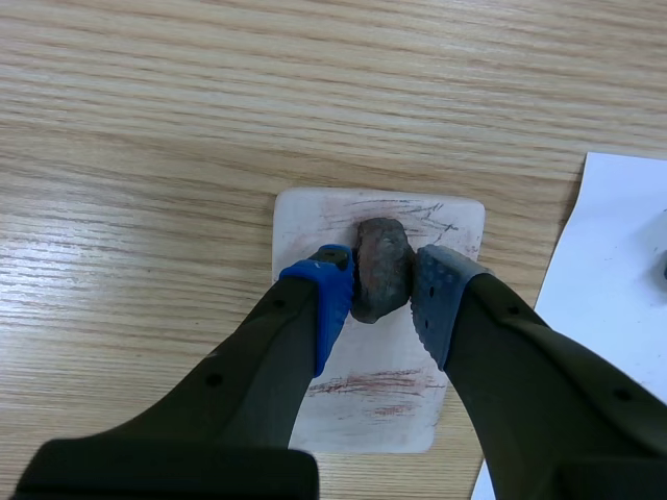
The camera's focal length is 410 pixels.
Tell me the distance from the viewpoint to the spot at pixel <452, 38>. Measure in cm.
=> 10.6 centimeters
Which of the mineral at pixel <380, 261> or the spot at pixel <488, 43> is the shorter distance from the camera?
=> the spot at pixel <488, 43>
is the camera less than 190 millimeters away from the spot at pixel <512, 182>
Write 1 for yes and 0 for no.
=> 1
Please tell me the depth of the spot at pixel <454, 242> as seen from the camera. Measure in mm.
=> 125 millimeters
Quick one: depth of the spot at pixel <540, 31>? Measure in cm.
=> 10.6 centimeters
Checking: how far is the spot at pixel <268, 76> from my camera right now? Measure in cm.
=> 10.8 centimeters
